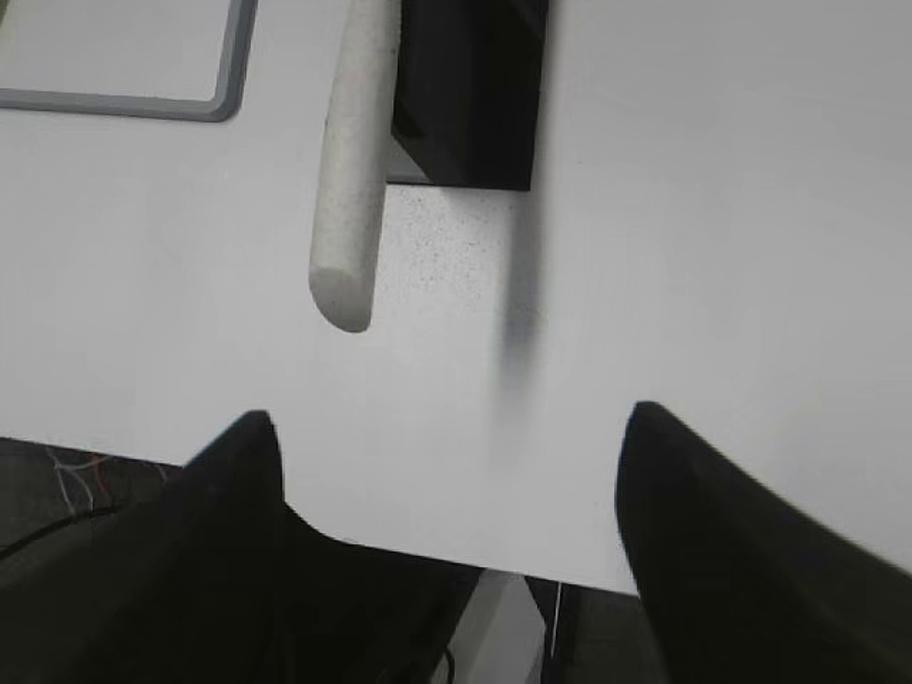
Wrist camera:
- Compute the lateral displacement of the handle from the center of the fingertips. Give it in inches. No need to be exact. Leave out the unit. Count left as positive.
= +1
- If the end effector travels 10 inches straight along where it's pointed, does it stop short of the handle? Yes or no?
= No.
